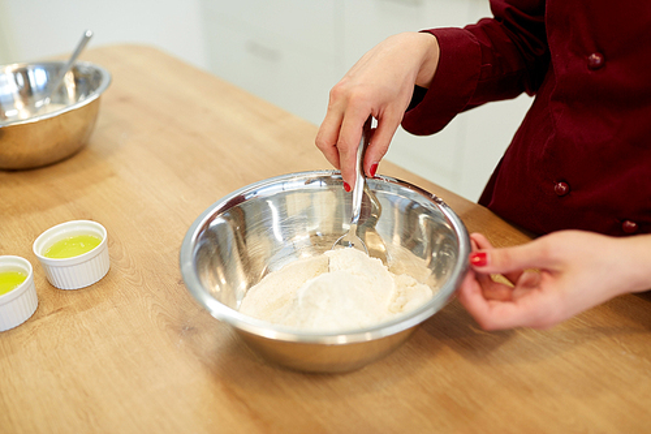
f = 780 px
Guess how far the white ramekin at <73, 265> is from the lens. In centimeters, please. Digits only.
69

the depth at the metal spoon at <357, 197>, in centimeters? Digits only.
72

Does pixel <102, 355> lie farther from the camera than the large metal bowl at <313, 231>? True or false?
false

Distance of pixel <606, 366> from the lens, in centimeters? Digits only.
61

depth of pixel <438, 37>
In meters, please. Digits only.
0.76

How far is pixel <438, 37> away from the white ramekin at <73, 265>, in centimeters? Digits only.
41

